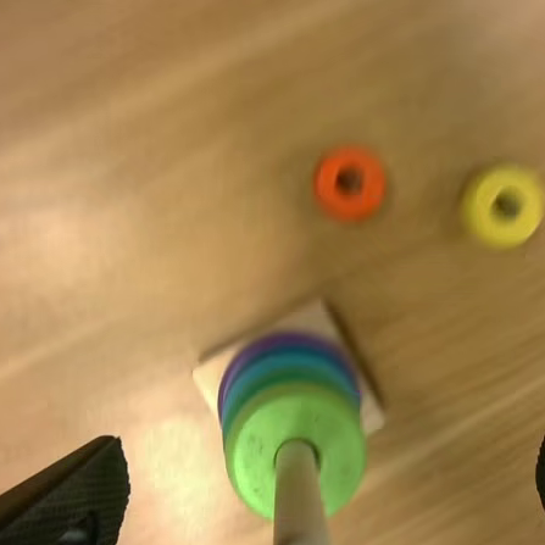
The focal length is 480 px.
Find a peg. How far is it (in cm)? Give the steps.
Pixel: (299, 513)
Opposite edges: (274, 512), (323, 512)
Span in pixels = 323 - 274 = 49 px
Physical span: about 1.3 cm
Distance = focal length * physical span / span in pixels = 480 * 1.3 / 49 = 12.7 cm
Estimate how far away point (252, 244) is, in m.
0.289
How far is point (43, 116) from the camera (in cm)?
27.8
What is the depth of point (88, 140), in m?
0.280
